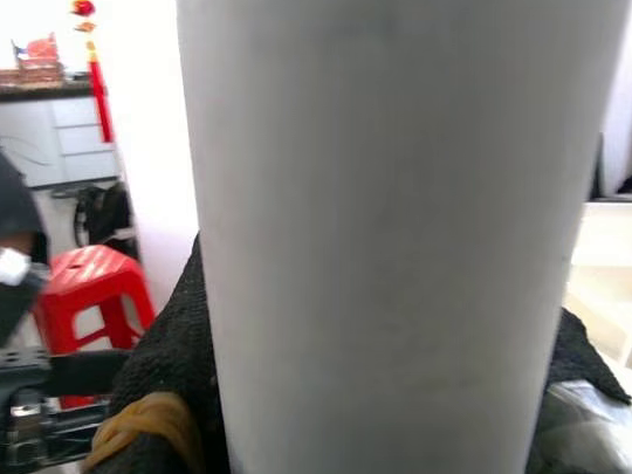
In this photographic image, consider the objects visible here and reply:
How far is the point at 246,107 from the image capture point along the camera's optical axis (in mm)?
51

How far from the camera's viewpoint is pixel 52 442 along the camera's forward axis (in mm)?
218

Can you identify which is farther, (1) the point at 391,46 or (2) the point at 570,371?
(2) the point at 570,371

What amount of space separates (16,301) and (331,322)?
0.24m

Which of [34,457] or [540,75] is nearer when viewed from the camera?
[540,75]

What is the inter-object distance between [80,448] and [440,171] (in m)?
0.24

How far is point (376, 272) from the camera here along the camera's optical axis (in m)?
0.05

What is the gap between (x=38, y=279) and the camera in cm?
25.0

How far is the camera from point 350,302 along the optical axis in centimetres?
5.4

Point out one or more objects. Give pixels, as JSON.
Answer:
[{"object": "red stool", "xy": [90, 284]}]

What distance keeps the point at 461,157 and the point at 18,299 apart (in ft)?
0.85

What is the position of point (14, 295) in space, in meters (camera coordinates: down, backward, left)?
(0.030, -0.240, 0.156)

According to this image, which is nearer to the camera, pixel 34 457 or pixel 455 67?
pixel 455 67

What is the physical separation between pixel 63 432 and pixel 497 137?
0.24m

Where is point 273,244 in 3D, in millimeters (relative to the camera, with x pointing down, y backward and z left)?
(1, -55, 5)

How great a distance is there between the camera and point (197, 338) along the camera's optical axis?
6.4cm

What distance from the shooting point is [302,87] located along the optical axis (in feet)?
0.16

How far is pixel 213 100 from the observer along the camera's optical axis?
5.3 cm
